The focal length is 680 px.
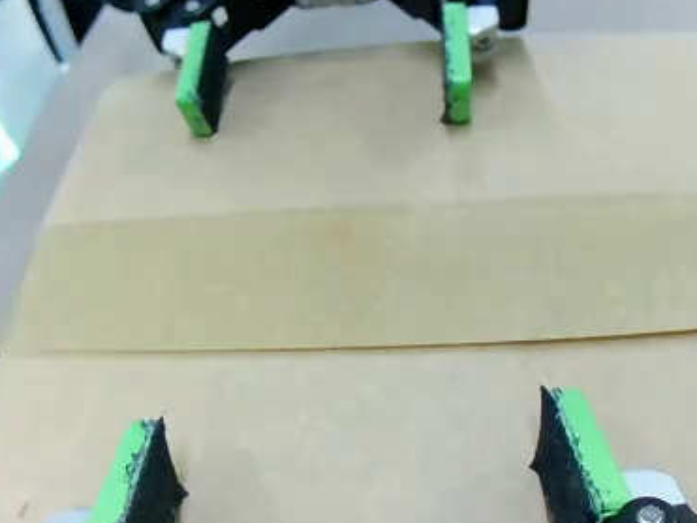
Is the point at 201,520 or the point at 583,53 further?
the point at 583,53

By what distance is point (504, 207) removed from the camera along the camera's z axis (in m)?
0.20

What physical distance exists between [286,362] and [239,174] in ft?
0.28

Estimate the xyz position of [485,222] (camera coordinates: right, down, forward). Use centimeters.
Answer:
(4.0, -1.1, 20.0)

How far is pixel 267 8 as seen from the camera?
26.7 centimetres

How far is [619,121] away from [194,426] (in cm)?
17.1

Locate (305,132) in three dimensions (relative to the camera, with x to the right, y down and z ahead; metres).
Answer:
(-0.015, -0.045, 0.236)

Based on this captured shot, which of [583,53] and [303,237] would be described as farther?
[583,53]

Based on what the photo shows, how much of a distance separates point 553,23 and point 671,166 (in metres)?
0.30

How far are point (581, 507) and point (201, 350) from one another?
101 millimetres

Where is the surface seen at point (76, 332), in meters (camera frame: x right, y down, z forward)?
(-0.075, 0.019, 0.178)

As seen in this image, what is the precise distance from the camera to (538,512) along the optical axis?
0.432 ft

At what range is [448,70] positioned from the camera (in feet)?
0.72

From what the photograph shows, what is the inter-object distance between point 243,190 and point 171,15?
0.08m

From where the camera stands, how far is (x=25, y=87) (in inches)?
24.03

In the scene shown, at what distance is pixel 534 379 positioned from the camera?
0.15m

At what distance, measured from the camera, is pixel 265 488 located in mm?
142

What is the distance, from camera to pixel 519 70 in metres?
0.25

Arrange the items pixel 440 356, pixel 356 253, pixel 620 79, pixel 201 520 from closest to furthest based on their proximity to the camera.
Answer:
pixel 201 520, pixel 440 356, pixel 356 253, pixel 620 79

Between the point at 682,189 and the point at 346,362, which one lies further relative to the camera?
the point at 682,189

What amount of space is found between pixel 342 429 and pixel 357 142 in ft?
0.36

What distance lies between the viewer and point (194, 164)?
0.23 metres

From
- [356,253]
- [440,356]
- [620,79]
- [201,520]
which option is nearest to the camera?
[201,520]
